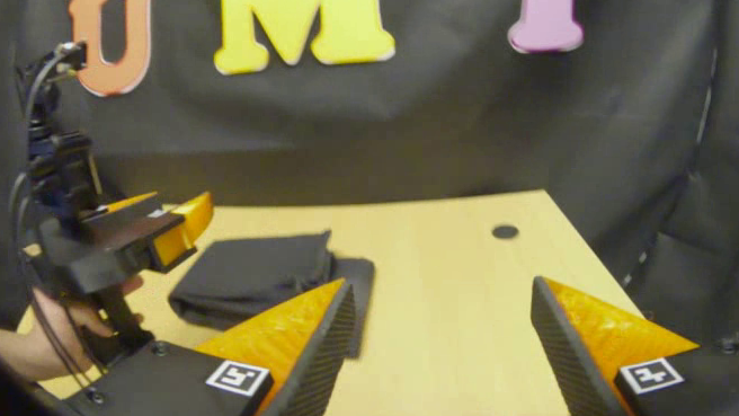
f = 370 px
What is the depth value of the folded jeans located at <249, 273>? Give it in centimetres. Number only.

60.2

ok so pixel <304, 202> and pixel <612, 282>, which one is further away from the camera in this shot

pixel <304, 202>

Depth reading at pixel <472, 60>? Give it in centimetres. Number only.

58.6

how far between pixel <304, 202> and pixel <472, 60>
Give it in centimetres. Number only.

50.0

